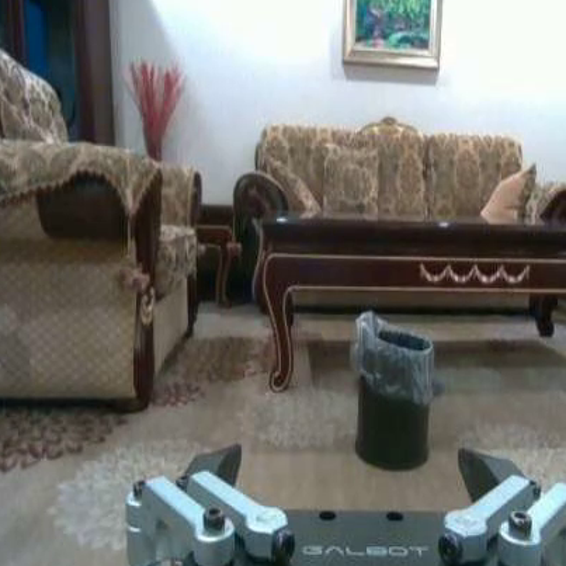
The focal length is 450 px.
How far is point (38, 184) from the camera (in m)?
1.282
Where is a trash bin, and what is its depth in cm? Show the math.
Position in the image: (392, 358)
Opposite edges: (360, 391), (431, 391)
Apparent size = 431 - 360 = 71 px
True size: about 20.1 cm
Depth = focal length * true size / apparent size = 450 * 20.1 / 71 = 127.4 cm
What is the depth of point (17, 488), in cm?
116.0
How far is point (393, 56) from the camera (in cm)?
359.9
